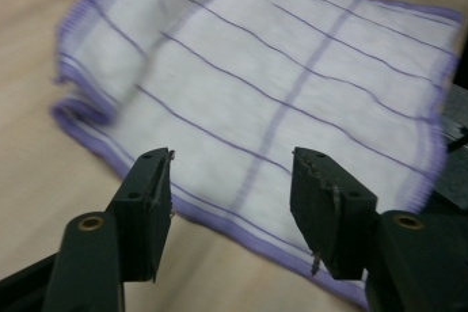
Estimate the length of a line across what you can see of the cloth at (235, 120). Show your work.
Actual size: about 23.4 cm
Edges: (60, 101), (443, 144)
Size in pixels = sqrt((443 - 60)^2 + (144 - 101)^2) = 385 px
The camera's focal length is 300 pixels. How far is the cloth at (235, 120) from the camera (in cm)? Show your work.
Depth = focal length * actual size / size in pixels = 300 * 23.4 / 385 = 18.2 cm
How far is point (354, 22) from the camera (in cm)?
24.3
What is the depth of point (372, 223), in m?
0.070
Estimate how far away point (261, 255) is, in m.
0.133
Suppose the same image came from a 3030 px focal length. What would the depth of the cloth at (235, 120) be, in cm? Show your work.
Depth = focal length * actual size / size in pixels = 3030 * 23.4 / 385 = 184.2 cm
